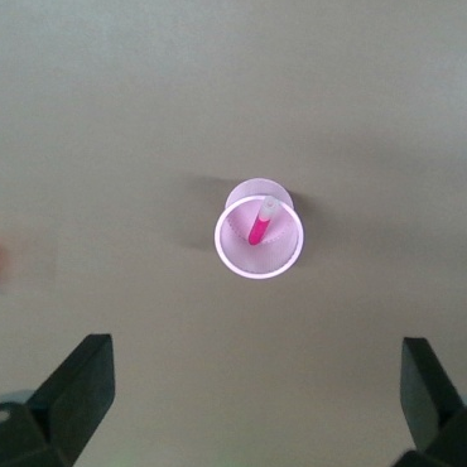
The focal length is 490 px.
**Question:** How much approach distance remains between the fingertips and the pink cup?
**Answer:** 37.3 cm.

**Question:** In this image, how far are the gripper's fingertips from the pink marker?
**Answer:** 32.4 cm.

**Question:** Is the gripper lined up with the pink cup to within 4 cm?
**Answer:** No.

